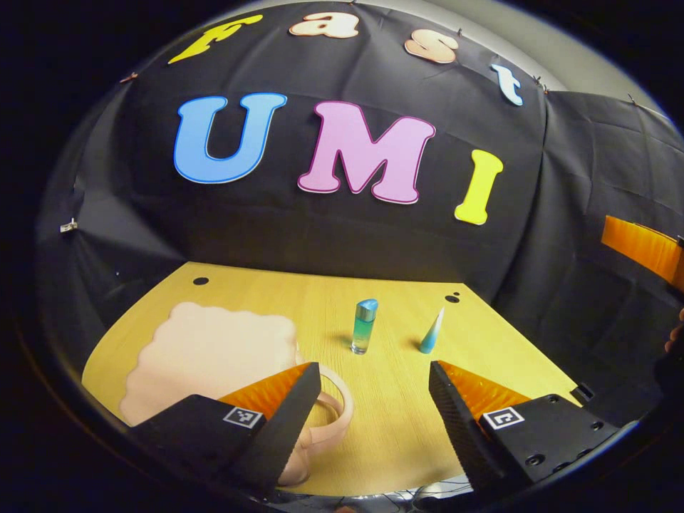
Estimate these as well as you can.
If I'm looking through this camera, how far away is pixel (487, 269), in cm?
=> 83.2 centimetres
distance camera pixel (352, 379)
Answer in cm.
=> 37.9 centimetres
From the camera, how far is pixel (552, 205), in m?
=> 0.625 metres
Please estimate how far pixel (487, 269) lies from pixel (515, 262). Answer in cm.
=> 16.2 centimetres
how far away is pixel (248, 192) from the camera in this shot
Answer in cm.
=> 60.0 centimetres
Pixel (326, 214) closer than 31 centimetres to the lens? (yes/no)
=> no
